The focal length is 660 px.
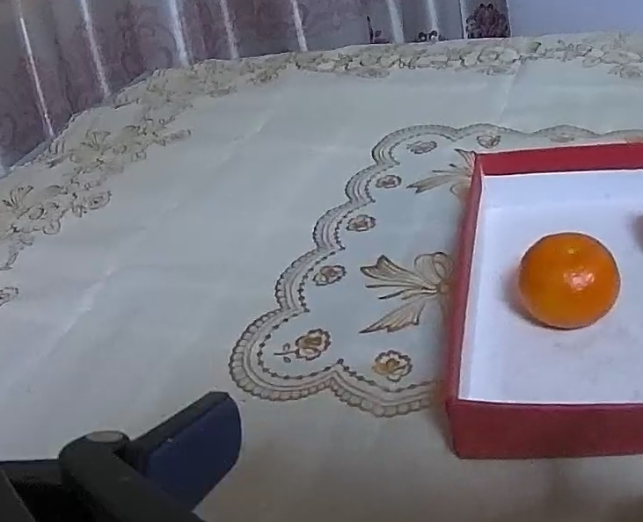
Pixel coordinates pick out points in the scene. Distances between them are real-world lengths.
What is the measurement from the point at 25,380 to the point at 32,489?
26.7cm

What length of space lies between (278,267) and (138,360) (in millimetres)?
95

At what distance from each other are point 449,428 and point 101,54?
827mm

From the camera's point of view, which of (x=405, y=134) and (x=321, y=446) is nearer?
(x=321, y=446)

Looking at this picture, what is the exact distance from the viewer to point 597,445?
207mm

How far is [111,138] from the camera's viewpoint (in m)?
0.618

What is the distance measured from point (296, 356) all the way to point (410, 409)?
0.066m

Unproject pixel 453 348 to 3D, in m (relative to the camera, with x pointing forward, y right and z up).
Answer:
(0.236, 0.048, -0.032)

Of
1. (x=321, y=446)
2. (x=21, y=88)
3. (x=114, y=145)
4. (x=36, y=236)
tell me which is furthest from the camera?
(x=21, y=88)

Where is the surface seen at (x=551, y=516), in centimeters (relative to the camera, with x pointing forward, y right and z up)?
(20.0, 7.5, -8.8)

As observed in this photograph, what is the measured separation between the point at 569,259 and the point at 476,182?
3.68 inches

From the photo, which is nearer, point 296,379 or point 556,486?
point 556,486

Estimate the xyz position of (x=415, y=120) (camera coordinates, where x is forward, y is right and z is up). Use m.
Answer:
(0.495, 0.071, 0.108)

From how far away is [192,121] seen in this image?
0.597 m

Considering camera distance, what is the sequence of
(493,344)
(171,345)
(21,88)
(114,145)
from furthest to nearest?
(21,88) → (114,145) → (171,345) → (493,344)

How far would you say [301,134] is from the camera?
20.26 inches

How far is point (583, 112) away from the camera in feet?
1.481

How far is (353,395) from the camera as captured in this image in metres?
0.273

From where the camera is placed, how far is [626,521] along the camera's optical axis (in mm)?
190

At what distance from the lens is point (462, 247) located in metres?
0.286

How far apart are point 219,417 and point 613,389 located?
6.70 inches

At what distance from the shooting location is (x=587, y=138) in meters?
0.416

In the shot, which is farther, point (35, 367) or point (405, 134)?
point (405, 134)
